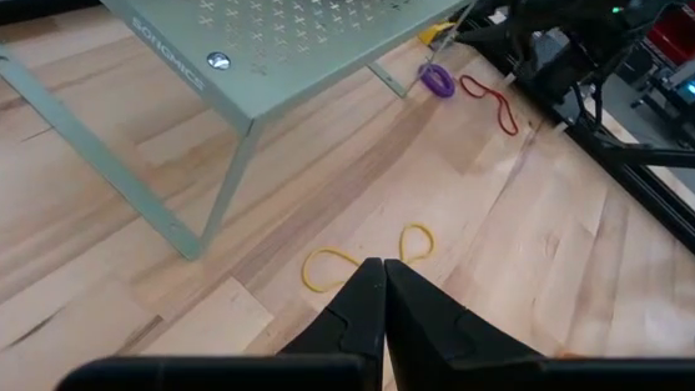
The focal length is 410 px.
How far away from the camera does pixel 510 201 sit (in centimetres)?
47.1

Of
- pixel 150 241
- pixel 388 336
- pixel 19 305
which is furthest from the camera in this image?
pixel 150 241

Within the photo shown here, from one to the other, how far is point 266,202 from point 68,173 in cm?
13.5

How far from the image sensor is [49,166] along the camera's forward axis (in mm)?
265

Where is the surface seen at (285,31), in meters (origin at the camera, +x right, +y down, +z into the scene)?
(-0.030, -0.079, 0.199)

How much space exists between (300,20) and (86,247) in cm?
18.9

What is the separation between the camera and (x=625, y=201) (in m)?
0.60

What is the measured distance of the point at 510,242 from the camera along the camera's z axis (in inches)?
17.04

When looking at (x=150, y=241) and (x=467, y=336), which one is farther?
(x=150, y=241)

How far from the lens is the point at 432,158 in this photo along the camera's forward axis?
448 mm

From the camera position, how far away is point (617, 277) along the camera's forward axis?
48.9 centimetres

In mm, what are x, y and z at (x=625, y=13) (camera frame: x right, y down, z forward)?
(344, -225, 502)

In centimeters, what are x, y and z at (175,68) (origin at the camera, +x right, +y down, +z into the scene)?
(-7.1, -5.2, 16.7)

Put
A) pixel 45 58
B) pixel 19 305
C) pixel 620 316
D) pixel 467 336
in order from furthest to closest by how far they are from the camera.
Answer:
pixel 620 316
pixel 45 58
pixel 19 305
pixel 467 336

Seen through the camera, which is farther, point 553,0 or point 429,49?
point 429,49

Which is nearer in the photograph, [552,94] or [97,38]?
[97,38]

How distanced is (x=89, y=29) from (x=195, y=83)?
9.62 inches

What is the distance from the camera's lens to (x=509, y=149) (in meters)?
0.53

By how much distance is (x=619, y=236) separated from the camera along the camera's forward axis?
543 millimetres

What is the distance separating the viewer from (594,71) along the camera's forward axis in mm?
570

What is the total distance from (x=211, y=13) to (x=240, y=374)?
0.18m

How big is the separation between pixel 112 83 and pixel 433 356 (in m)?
0.34

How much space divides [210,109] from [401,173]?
191 mm
